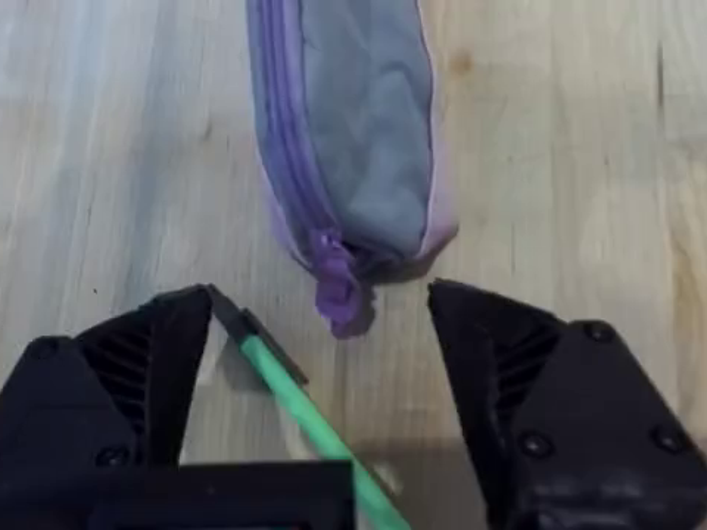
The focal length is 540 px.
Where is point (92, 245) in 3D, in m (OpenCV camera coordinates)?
(-0.136, -0.010, 0.273)

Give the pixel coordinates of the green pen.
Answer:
[308,417]

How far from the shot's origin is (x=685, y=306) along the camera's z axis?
8.88 inches

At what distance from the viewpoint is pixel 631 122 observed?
0.243 m

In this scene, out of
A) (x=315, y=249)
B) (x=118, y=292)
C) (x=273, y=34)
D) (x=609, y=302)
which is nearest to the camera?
(x=273, y=34)

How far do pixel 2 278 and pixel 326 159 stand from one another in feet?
0.700

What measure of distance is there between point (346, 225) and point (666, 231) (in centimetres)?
13.9

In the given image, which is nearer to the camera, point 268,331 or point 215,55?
point 268,331

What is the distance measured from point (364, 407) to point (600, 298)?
0.356 feet

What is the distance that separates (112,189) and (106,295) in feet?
0.186

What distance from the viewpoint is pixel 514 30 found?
25.9cm

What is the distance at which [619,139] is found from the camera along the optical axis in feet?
0.794

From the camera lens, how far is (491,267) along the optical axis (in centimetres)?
24.0

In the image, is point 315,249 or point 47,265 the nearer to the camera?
point 315,249

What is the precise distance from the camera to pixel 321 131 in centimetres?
16.7

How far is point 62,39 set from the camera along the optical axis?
0.300 meters

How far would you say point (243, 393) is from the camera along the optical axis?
0.806 ft

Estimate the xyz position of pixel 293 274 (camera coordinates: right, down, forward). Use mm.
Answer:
(-28, 4, 253)
